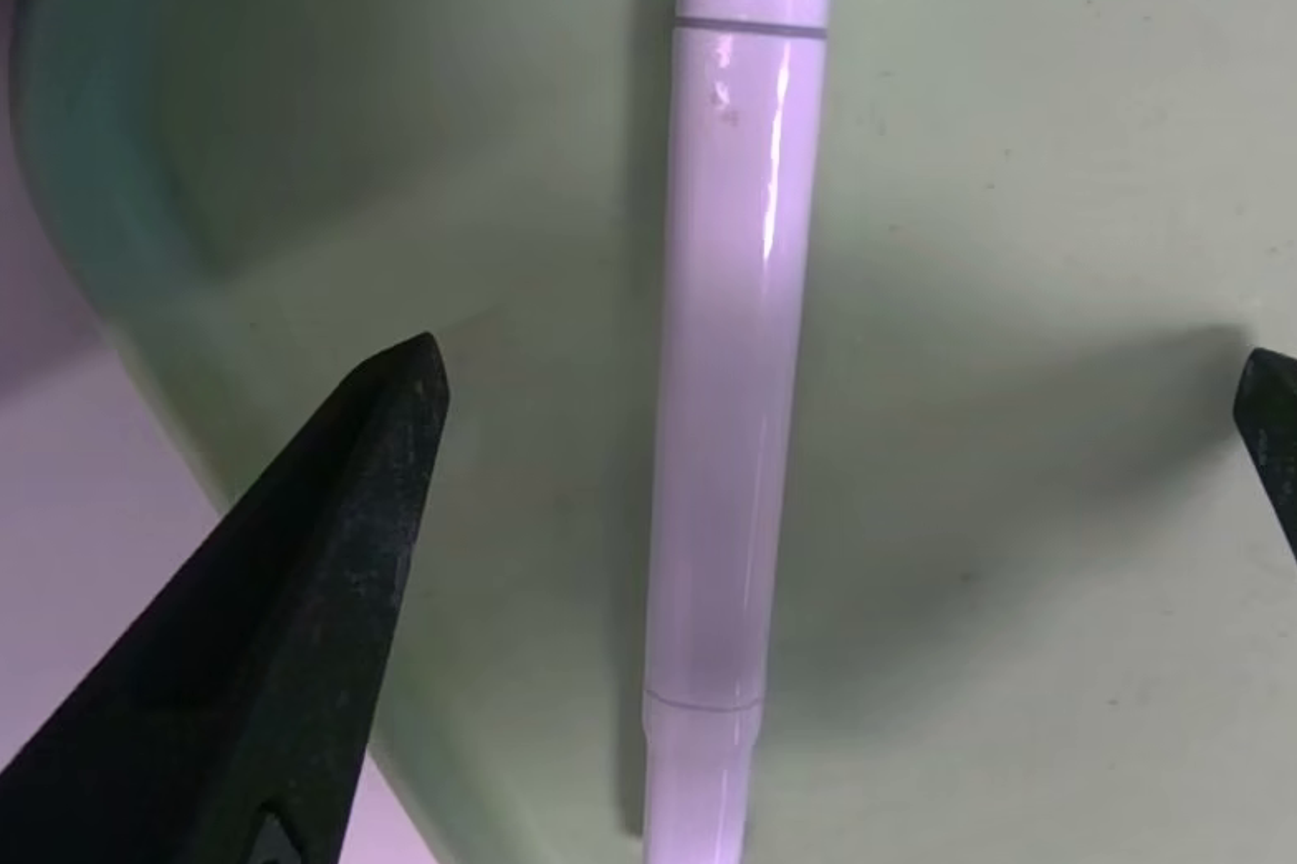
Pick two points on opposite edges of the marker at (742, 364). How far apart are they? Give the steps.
Physical size ≈ 1.6 cm
Edge pixels: (660, 359), (796, 368)
Apparent size = √((796 - 660)² + (368 - 359)²) = 136 px
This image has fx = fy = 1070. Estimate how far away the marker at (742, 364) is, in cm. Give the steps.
Depth = focal length × physical size / apparent size = 1070 × 1.6 / 136 = 12.6 cm
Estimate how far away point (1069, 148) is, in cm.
12.3
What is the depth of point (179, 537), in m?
0.15
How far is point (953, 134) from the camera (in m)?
0.12
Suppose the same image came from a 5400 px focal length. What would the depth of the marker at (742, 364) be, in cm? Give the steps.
Depth = focal length × physical size / apparent size = 5400 × 1.6 / 136 = 63.5 cm
